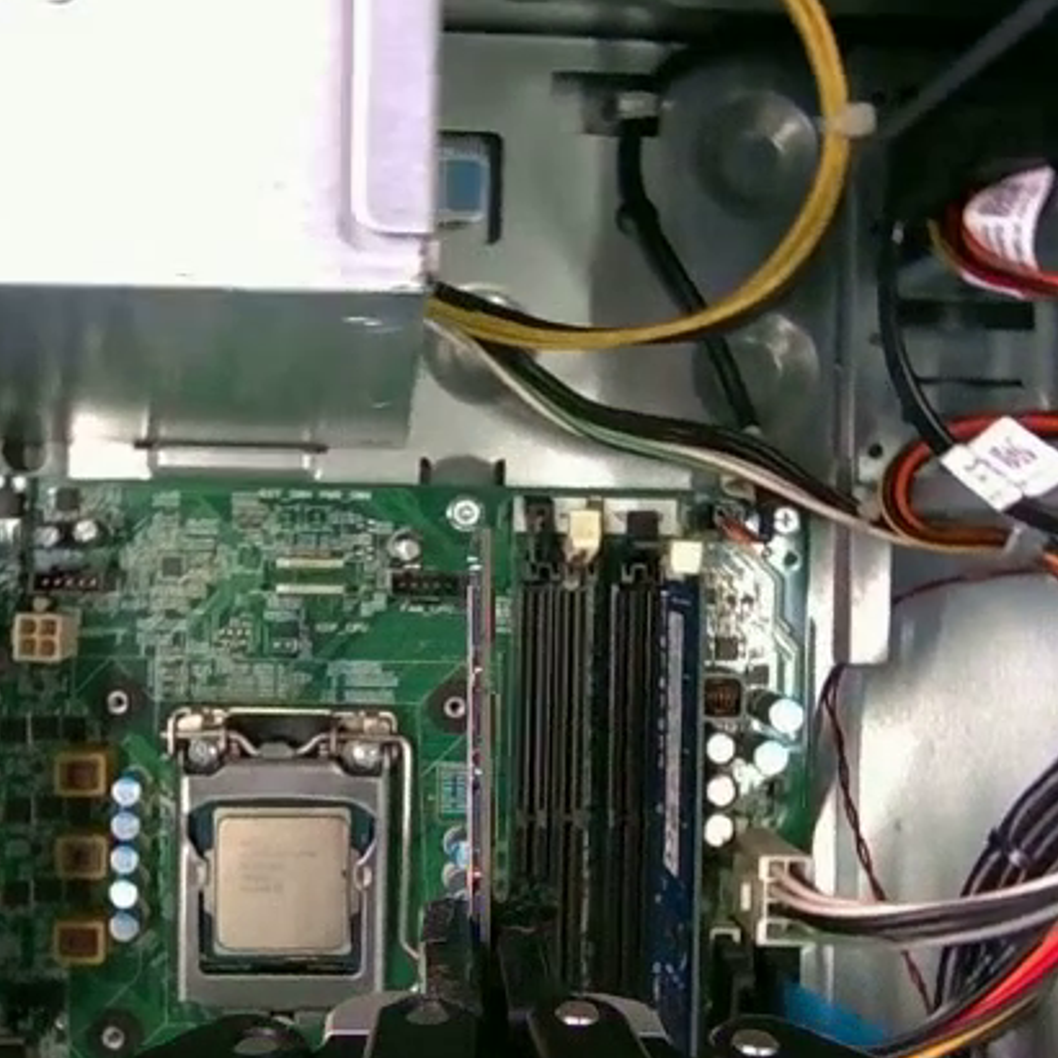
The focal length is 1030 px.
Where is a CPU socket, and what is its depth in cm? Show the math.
Location: (287, 798)
Endpoints: (181, 859), (409, 859)
Span in the image = 409 - 181 = 228 px
Actual span ≈ 5.0 cm
Distance = focal length × actual span / span in the image = 1030 × 5.0 / 228 = 22.6 cm
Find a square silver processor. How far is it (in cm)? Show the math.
Location: (277, 896)
Endpoints: (279, 811), (279, 956)
Span in the image = 956 - 811 = 145 px
Actual span ≈ 3.2 cm
Distance = focal length × actual span / span in the image = 1030 × 3.2 / 145 = 22.7 cm
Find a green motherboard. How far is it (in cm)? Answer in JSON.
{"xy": [122, 762], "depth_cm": 22.9}
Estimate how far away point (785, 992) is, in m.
0.217
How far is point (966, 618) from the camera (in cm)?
25.0
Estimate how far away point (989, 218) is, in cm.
17.7
